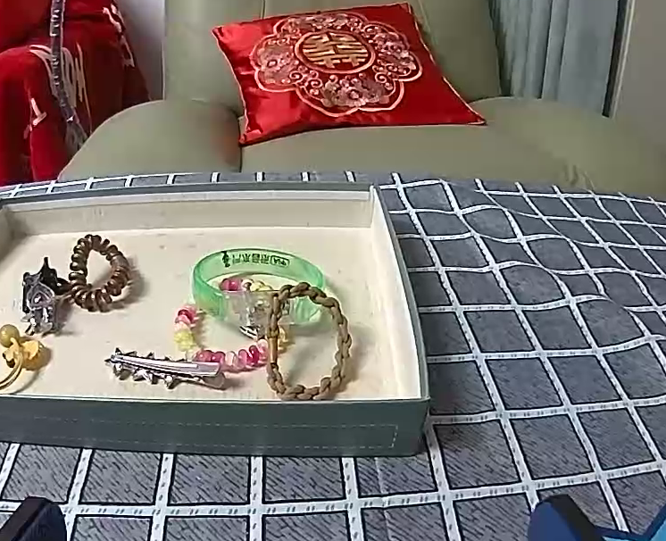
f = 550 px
### Estimate depth: the point at 216,161. Give it in m.
Somewhere near 0.740 m.

### is the point at 26,370 behind the point at 286,76 depth-wise
No

### Could you estimate how far the point at 298,326 is from the camera? Give it in m.
Close to 0.300 m.

